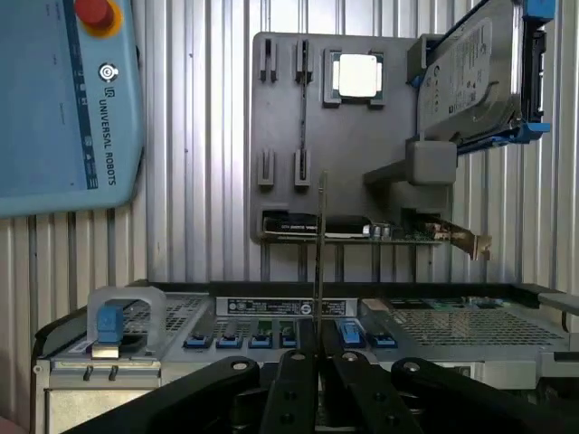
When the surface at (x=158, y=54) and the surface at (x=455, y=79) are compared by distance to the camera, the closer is the surface at (x=455, y=79).
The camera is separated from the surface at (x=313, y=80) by 36.4 centimetres.
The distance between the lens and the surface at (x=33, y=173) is 33.1 centimetres.
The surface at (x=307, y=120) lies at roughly 36.6 centimetres from the camera.
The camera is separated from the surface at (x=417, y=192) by 37.4 centimetres.
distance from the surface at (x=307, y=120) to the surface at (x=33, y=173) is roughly 26.7 centimetres
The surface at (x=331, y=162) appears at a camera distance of 36.8 centimetres.
